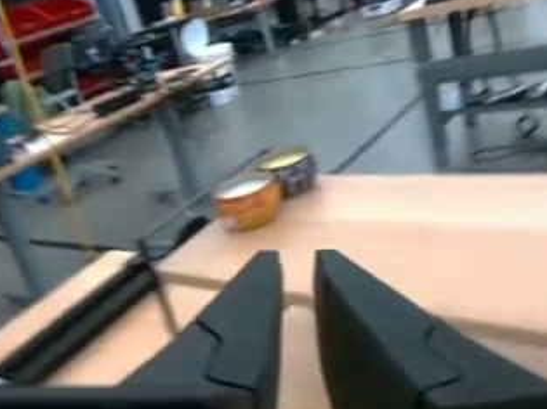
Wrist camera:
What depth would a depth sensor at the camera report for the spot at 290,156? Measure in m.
0.57 m.
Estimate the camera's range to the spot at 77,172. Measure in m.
4.60 m.
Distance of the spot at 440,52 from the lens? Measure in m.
2.94 m.
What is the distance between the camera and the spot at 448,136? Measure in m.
3.16 m.
